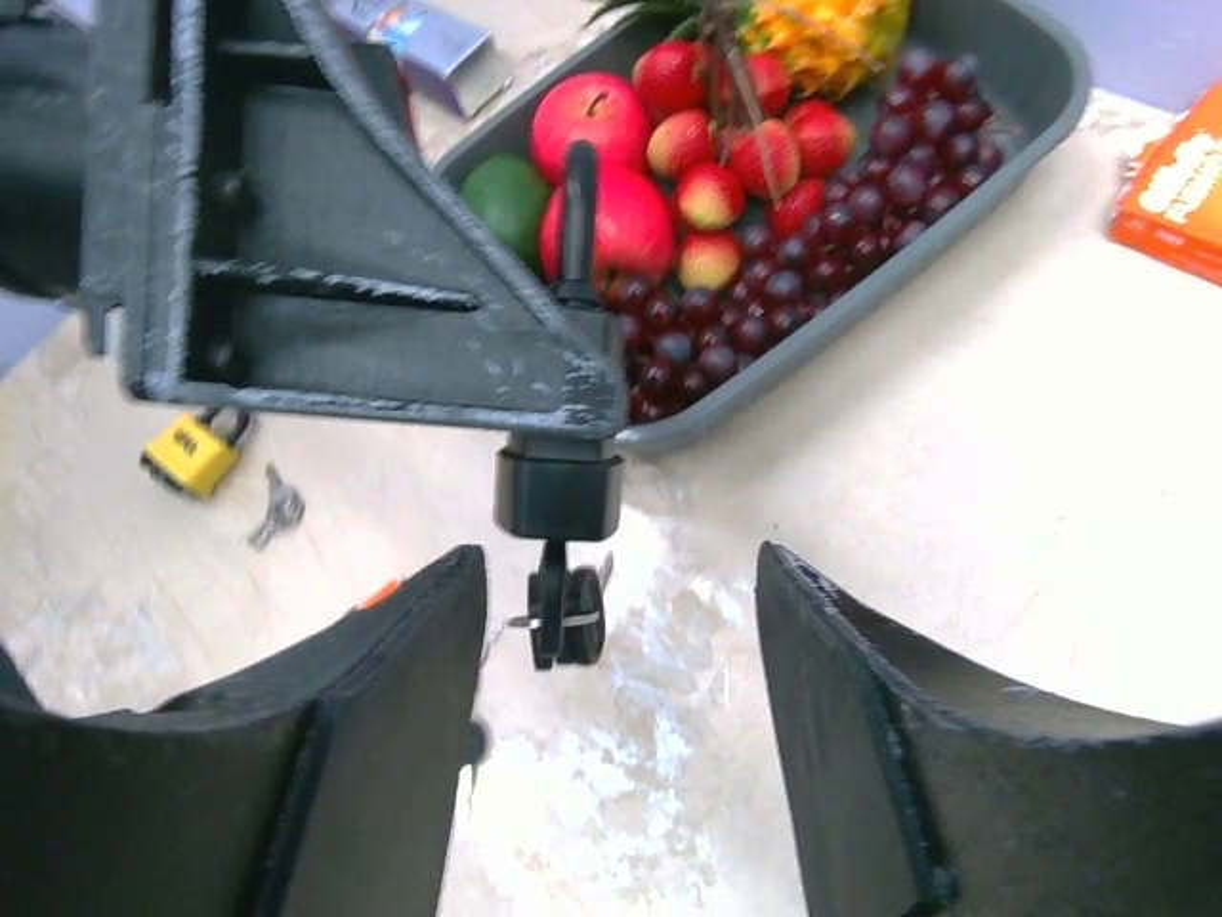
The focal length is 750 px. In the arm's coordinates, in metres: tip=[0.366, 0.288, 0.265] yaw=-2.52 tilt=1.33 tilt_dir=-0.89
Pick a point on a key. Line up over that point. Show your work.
Key: pixel (287, 507)
Going straight down, the gripper lands at: (735, 719)
Offset right in the image ≈ -0.271 m
Offset up in the image ≈ 0.132 m
Image right, in the arm's axes = (cos(yaw), sin(yaw)) = (cos(-2.52), sin(-2.52)) = (-0.813, -0.582)
Image up, in the arm's axes = (-sin(yaw), cos(yaw)) = (0.582, -0.813)
Move = offset right * image right + offset up * image up = -0.271 * (-0.813, -0.582) + 0.132 * (0.582, -0.813) = (0.297, 0.050) m
Target = tip + move = (0.366, 0.288) + (0.297, 0.050) = (0.663, 0.338) m
Length of the move = sqrt(0.297^2 + 0.050^2) = 0.301 m
Lined up before moving (within 0.02 m)? 0.301 >= 0.02, so no
